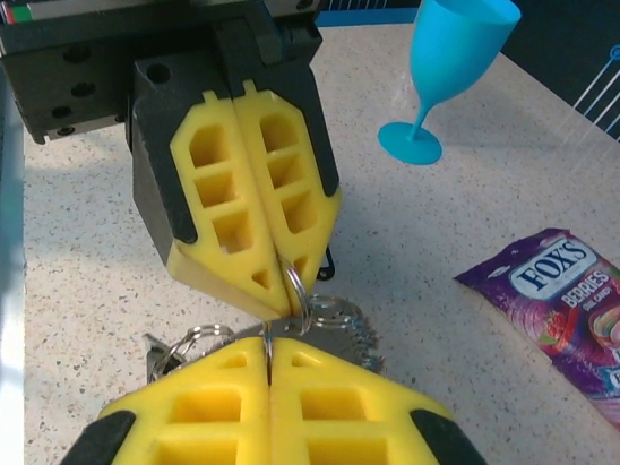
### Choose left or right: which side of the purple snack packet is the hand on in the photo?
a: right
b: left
b

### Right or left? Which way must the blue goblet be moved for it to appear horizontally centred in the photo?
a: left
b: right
a

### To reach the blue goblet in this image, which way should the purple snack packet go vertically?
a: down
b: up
b

